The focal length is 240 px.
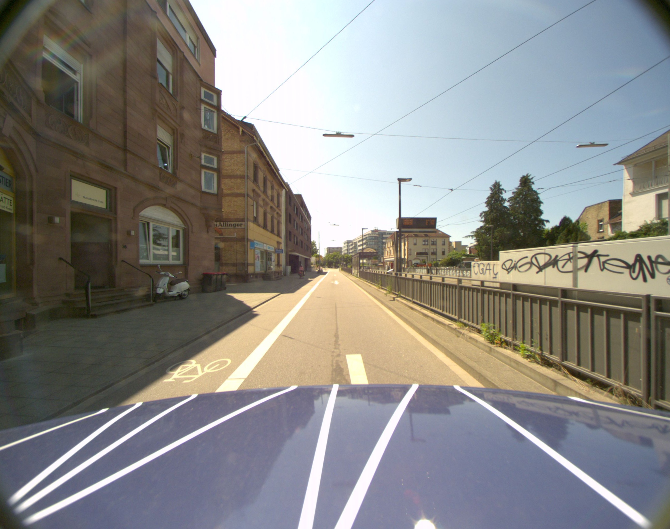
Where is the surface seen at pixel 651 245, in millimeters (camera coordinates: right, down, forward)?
(24100, -1661, 17973)

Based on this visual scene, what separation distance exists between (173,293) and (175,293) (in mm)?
73

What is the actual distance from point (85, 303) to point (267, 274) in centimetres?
1764

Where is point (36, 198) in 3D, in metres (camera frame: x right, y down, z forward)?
(-7.23, -1.66, 5.67)

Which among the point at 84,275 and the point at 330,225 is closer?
the point at 84,275

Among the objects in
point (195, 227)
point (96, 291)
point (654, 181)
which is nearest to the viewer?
point (96, 291)

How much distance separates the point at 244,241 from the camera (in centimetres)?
1985

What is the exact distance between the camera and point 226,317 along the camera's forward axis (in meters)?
7.59

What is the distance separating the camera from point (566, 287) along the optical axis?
250 centimetres

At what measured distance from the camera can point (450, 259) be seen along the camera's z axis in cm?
6496

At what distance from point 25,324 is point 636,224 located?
113 ft

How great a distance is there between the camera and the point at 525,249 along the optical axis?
38.9 metres

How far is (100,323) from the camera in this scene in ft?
20.5

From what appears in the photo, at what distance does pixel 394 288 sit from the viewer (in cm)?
969

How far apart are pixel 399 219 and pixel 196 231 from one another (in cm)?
1025

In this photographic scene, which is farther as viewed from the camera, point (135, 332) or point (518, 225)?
point (518, 225)

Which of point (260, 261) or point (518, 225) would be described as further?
point (518, 225)

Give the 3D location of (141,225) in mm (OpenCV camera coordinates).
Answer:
(-7673, -1653, 9270)

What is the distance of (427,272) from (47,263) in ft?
114

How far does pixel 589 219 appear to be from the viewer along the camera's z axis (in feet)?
141

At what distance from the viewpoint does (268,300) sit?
1115 cm

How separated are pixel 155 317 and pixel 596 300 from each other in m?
9.38

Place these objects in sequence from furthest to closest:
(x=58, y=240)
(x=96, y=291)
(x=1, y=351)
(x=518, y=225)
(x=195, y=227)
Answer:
1. (x=518, y=225)
2. (x=195, y=227)
3. (x=96, y=291)
4. (x=58, y=240)
5. (x=1, y=351)
